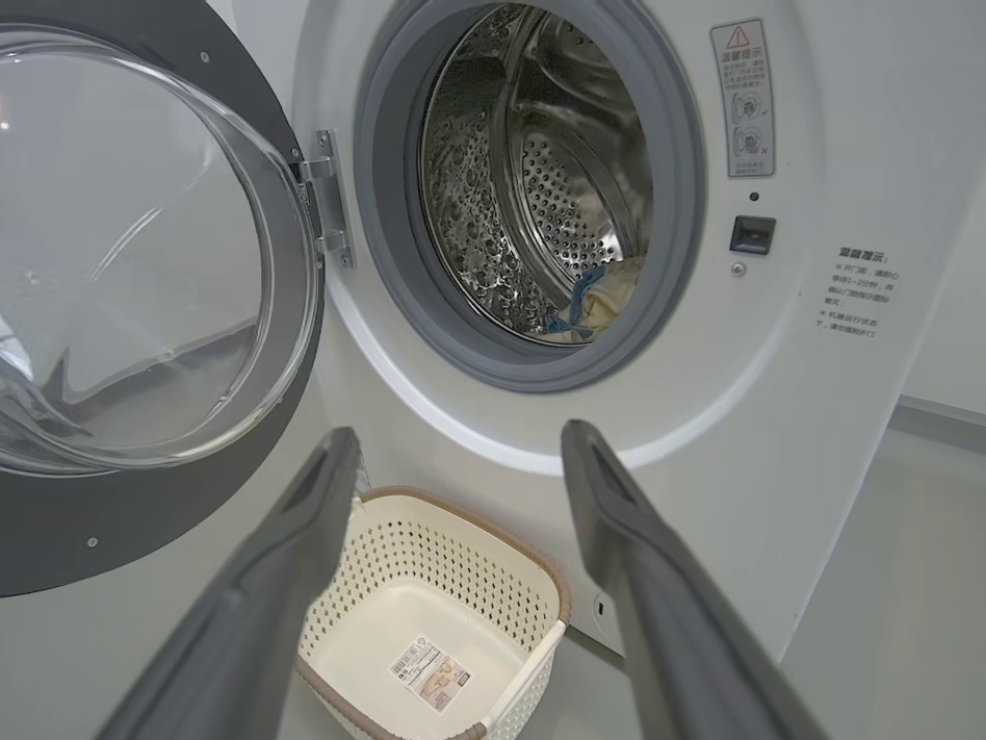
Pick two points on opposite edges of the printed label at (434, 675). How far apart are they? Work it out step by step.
Physical size ≈ 7.3 cm
Edges: (404, 652), (456, 693)
Size in pixels = sqrt((456 - 404)^2 + (693 - 652)^2) = 66 px
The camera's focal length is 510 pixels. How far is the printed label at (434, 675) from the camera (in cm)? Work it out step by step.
Distance = focal length * physical size / size in pixels = 510 * 7.3 / 66 = 56.4 cm
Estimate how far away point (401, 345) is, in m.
0.579
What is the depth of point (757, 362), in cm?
32.7
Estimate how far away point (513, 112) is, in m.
0.678
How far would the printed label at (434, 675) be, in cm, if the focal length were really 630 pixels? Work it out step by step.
Distance = focal length * physical size / size in pixels = 630 * 7.3 / 66 = 69.7 cm
